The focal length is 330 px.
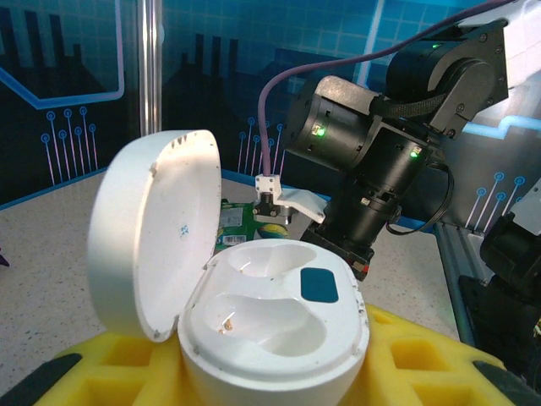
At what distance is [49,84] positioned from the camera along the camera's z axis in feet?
1.95

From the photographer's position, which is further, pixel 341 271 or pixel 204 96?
pixel 204 96

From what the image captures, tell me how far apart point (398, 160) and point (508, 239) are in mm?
218

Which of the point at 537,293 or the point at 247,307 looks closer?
the point at 247,307

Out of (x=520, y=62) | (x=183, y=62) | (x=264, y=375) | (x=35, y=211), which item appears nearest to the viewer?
(x=264, y=375)

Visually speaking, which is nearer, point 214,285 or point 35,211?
point 214,285

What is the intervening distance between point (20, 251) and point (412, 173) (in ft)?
1.64

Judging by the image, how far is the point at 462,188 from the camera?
674 millimetres

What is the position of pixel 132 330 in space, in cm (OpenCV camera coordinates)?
(-2.3, 2.1, 5.4)

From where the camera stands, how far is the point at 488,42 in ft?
0.77

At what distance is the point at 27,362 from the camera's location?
1.006 feet

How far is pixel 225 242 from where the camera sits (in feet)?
1.65

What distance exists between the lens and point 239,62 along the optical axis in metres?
0.74

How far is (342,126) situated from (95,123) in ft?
2.12

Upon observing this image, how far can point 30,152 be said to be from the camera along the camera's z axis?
0.59 metres

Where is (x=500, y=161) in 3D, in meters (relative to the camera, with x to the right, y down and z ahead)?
(0.448, -0.079, 0.634)

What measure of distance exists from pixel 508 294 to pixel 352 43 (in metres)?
0.51

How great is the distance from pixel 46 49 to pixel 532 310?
0.83 m

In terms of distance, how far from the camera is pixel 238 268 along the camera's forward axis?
85mm

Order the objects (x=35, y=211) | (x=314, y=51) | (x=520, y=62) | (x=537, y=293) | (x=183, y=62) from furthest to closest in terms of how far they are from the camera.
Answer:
(x=183, y=62), (x=314, y=51), (x=35, y=211), (x=537, y=293), (x=520, y=62)

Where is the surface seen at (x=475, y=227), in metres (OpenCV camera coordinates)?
(0.436, 0.052, 0.694)

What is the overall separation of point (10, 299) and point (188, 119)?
1.870 feet

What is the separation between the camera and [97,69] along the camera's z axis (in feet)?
2.24
